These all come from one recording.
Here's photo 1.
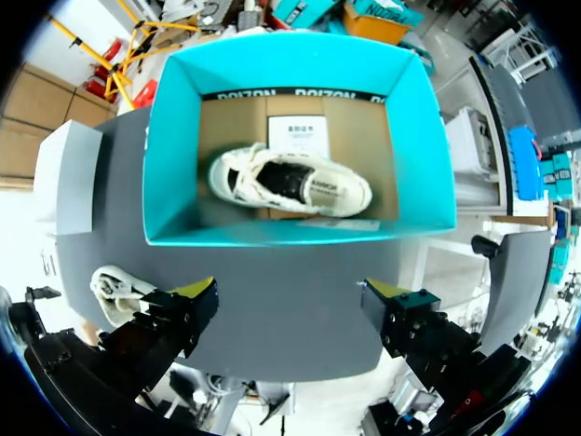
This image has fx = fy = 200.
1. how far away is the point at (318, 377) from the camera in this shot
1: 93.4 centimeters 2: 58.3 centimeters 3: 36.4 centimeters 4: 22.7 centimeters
3
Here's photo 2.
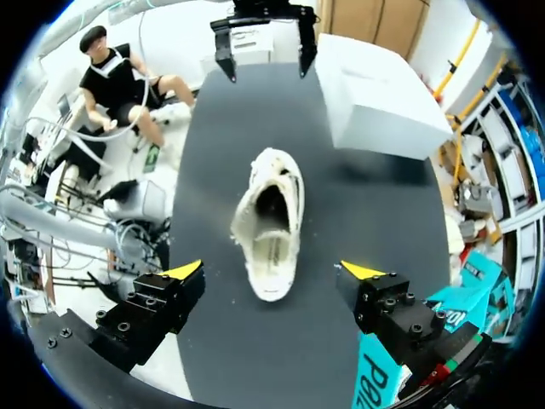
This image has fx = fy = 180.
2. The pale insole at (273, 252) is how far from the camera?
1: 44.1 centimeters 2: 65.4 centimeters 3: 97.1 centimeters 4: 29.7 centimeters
4
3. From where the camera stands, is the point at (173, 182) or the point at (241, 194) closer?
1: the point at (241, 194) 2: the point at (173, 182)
1
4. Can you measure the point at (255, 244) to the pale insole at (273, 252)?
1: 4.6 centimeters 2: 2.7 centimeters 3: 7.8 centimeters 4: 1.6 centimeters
1
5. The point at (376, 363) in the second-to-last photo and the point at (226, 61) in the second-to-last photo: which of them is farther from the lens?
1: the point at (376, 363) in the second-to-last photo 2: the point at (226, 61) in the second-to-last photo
1
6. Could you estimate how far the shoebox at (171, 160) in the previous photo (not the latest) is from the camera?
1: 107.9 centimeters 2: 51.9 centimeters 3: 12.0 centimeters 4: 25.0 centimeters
4
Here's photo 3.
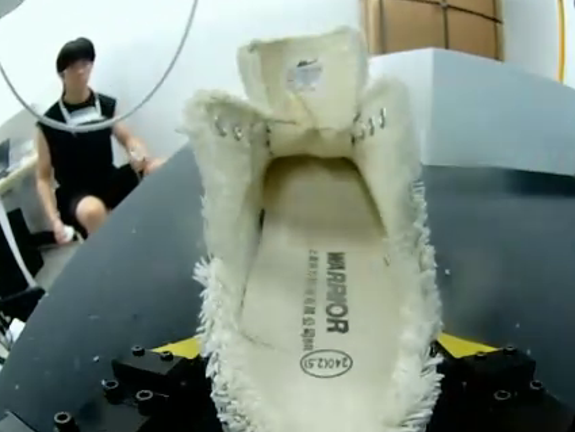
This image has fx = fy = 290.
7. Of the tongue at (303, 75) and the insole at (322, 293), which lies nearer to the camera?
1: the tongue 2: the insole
2
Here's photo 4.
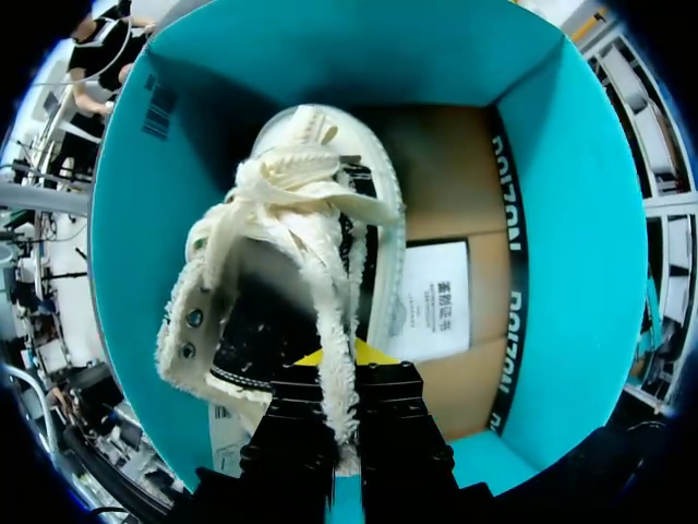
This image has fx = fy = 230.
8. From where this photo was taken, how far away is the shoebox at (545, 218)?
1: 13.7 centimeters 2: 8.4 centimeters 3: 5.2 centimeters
1
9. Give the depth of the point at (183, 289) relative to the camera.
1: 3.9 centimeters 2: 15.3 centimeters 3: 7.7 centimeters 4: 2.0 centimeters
3
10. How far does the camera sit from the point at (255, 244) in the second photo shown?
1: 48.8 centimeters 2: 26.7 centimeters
2
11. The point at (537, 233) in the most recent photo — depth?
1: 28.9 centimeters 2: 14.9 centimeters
2
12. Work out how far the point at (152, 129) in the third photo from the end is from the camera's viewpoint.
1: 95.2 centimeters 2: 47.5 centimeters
1
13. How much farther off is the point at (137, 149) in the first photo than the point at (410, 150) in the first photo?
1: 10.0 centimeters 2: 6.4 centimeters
2
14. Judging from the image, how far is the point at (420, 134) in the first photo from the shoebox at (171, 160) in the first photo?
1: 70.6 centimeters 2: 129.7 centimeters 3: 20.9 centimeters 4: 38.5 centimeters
4
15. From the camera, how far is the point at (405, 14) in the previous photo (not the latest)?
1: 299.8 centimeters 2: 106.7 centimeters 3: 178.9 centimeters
2
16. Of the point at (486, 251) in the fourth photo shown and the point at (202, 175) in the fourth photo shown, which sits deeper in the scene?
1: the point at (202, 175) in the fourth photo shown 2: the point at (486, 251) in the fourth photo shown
2
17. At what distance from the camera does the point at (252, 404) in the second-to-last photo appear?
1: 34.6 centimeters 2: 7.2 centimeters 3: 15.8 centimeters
2
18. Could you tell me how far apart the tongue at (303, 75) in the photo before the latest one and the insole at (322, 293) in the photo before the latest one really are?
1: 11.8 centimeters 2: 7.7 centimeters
1
